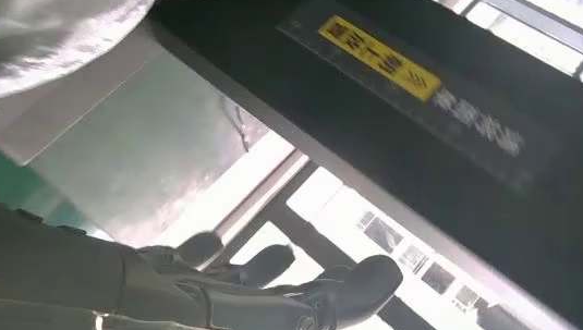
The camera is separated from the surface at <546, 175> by 29 centimeters.
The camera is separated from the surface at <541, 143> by 30 centimeters.
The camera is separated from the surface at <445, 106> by 32 centimeters.
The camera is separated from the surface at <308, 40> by 35 centimeters.
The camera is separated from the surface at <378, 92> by 33 centimeters.
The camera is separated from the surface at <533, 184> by 29 centimeters.
